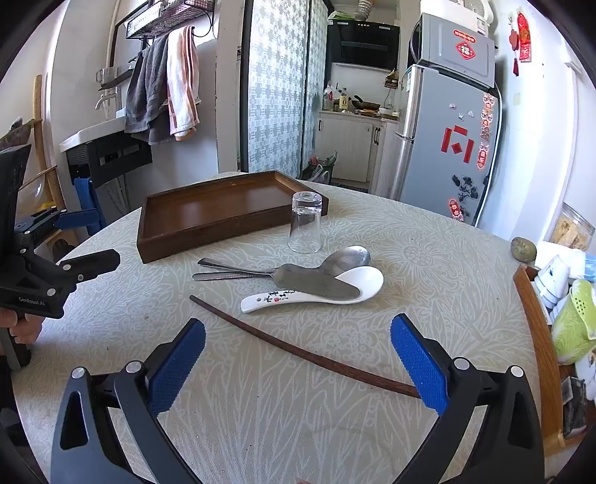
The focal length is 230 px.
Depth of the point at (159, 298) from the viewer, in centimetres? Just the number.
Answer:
19.5
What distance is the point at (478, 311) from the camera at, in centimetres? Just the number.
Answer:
19.3
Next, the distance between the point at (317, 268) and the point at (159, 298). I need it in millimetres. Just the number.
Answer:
168
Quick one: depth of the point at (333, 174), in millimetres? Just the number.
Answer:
2130
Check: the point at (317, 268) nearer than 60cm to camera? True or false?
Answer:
True
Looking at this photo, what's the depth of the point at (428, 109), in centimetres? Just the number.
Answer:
60.5
